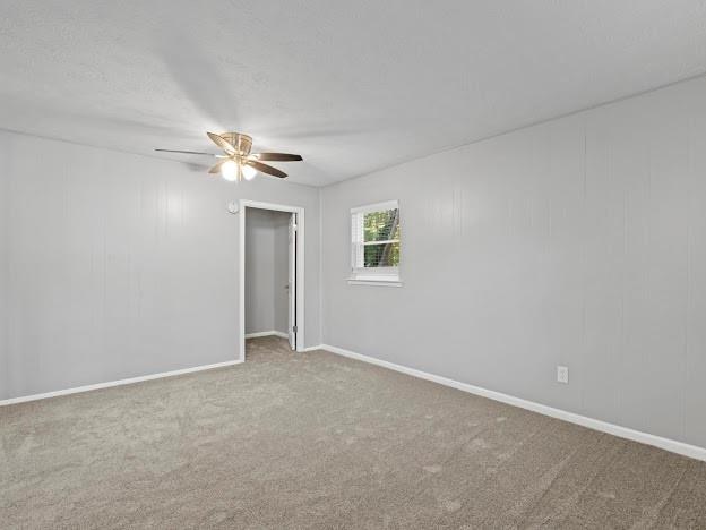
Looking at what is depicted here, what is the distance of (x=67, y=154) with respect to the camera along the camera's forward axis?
359 centimetres

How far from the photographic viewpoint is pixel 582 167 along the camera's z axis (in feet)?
9.39

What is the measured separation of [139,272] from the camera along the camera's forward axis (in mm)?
3991

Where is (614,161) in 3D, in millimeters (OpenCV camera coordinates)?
(1953, -772, 2701)

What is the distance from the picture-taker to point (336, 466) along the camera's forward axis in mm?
2274

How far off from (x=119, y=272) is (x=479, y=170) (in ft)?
12.7

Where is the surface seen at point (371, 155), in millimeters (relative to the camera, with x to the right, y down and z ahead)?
(209, -1215, 4034)

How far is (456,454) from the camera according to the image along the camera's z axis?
2399 mm

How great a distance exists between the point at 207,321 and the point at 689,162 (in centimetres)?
472

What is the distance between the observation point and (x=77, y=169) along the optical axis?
365 centimetres

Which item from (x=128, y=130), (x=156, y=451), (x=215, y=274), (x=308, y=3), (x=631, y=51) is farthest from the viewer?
(x=215, y=274)

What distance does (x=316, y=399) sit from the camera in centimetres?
343

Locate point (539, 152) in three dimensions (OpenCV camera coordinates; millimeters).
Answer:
(1604, -971, 3124)

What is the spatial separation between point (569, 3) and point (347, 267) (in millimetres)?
3780

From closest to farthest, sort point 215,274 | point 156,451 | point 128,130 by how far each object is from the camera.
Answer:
point 156,451 < point 128,130 < point 215,274

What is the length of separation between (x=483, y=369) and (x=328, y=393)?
1.53 meters

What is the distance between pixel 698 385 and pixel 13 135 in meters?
5.80

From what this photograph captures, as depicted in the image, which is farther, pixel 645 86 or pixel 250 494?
pixel 645 86

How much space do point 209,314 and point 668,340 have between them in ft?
14.5

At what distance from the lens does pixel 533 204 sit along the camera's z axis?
10.3ft

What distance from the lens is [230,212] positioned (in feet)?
15.2

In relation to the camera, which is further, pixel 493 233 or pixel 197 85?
pixel 493 233

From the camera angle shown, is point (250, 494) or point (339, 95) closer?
point (250, 494)
